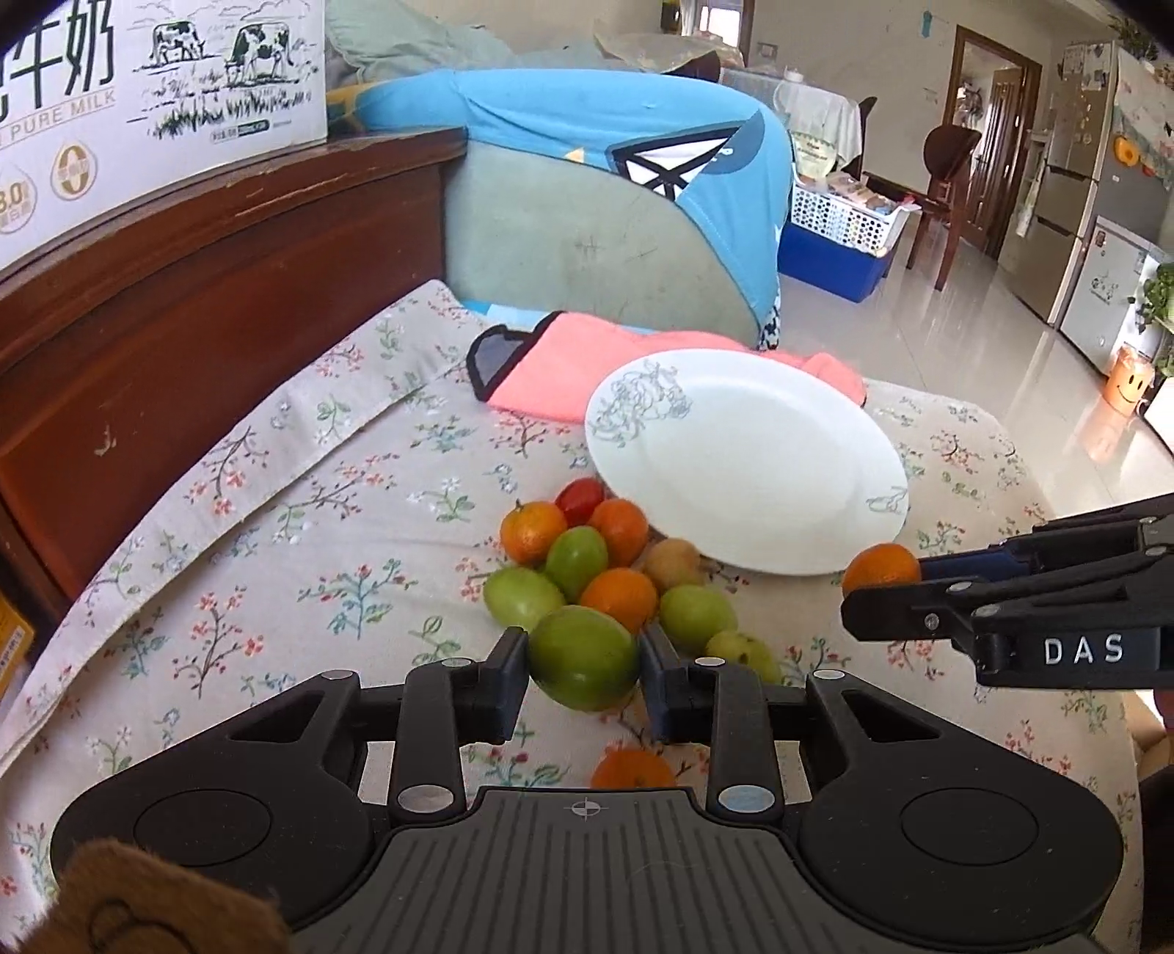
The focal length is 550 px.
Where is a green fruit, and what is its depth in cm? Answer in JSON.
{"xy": [580, 654], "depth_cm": 13.8}
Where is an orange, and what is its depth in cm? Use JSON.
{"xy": [625, 594], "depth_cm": 21.7}
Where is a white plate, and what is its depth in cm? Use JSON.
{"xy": [748, 459], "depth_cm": 32.4}
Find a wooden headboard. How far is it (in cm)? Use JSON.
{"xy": [148, 332], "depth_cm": 19.9}
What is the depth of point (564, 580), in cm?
23.0
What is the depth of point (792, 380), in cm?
37.5
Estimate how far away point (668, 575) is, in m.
0.236
